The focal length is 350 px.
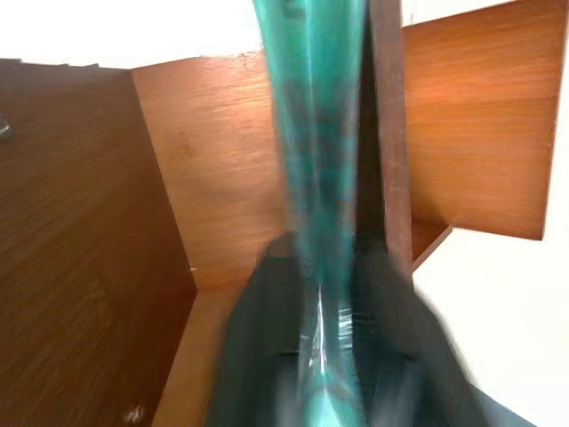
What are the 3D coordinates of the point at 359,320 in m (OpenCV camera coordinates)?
(0.015, 0.021, 0.071)

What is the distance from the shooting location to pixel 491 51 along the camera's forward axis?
231mm

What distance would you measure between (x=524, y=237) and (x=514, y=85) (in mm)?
114

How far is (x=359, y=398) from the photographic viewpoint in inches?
2.87

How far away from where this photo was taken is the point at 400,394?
60mm

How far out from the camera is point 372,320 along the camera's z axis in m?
0.07

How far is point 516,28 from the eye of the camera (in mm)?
218

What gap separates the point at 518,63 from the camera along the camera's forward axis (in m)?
0.22

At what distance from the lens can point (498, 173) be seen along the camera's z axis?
0.26 metres

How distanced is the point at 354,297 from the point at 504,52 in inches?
9.29

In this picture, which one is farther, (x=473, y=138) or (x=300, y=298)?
(x=473, y=138)

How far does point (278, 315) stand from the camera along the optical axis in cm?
6.2

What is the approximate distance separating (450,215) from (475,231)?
0.03 m

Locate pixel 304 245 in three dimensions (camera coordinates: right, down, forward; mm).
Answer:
(4, 6, 76)

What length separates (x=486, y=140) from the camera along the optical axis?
0.844ft

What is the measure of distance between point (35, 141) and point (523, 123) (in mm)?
283

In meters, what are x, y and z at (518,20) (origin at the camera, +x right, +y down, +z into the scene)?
(0.145, -0.123, 0.215)

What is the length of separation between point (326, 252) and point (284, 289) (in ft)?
0.05
